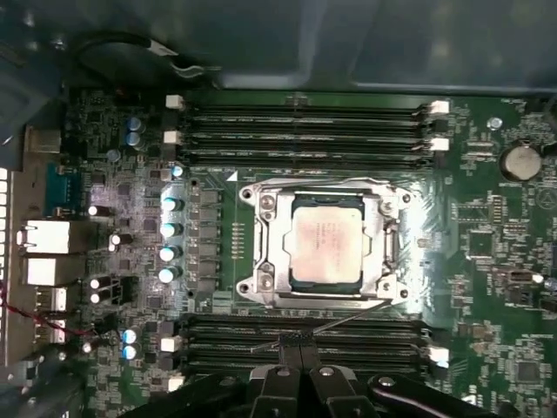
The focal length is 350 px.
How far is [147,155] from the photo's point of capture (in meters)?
0.21

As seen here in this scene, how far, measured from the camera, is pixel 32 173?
0.18 metres

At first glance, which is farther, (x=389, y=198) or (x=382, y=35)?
(x=389, y=198)

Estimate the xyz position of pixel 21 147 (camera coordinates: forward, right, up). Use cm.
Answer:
(17.7, -13.3, 3.4)

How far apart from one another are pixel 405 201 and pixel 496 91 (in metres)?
0.08

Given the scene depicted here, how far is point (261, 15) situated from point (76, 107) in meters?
0.14

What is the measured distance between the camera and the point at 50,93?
0.527 ft

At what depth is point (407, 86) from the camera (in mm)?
199

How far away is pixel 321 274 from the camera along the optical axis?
0.20m

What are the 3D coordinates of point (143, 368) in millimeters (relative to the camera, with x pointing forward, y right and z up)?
(205, -80, -93)

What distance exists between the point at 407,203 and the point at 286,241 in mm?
75

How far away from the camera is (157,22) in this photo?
14.7 centimetres

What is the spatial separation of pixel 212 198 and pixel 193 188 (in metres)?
0.02

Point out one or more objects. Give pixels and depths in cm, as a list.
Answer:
- cpu (327, 239): 19.7 cm
- metal-framed socket (258, 252): 20.1 cm
- green motherboard (487, 236): 20.3 cm

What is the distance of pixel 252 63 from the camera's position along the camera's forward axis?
7.26 inches

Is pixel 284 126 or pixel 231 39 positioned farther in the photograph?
pixel 284 126

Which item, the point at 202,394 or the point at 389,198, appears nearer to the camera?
the point at 202,394

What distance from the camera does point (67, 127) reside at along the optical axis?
203 mm
